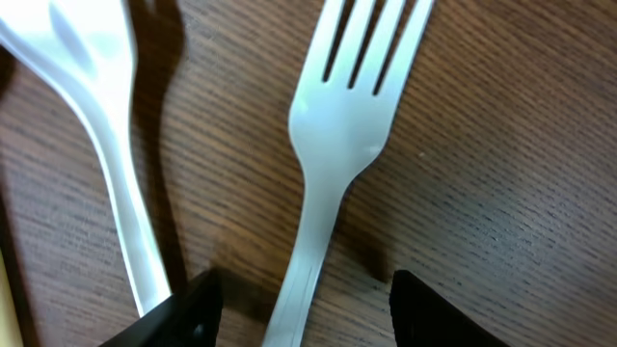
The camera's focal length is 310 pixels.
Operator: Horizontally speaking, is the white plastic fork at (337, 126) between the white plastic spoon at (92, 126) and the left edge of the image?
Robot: no
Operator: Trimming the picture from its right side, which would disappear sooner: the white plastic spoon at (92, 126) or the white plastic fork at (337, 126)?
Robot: the white plastic fork
